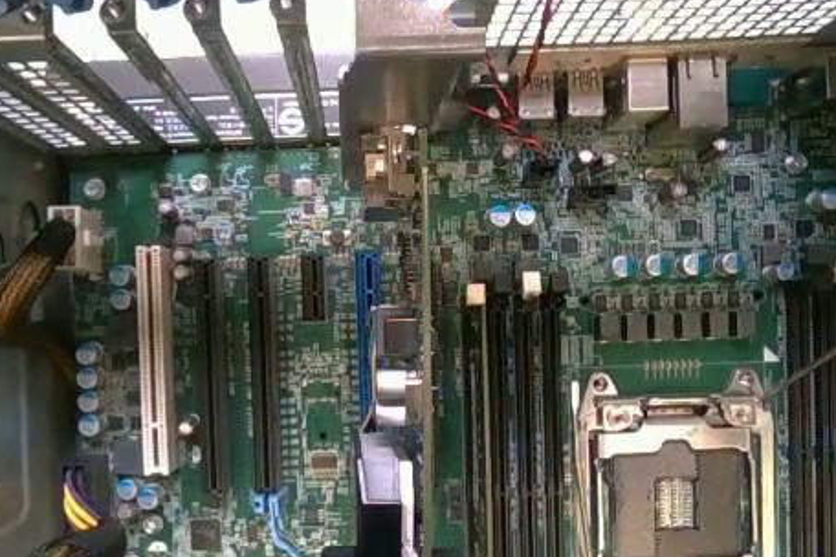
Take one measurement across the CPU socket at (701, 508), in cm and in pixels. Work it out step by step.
True size ≈ 7.4 cm
Endpoints: (582, 511), (775, 507)
Size in the image = √((775 - 582)² + (511 - 507)²) = 193 px
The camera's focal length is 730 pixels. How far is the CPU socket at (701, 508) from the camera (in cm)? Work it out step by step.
Distance from the camera = focal length × true size / size in the image = 730 × 7.4 / 193 = 28.0 cm
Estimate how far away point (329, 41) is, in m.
0.187
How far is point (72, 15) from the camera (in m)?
0.170
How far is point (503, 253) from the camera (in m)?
0.276
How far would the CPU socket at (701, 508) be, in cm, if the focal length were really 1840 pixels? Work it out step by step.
Distance from the camera = focal length × true size / size in the image = 1840 × 7.4 / 193 = 70.5 cm
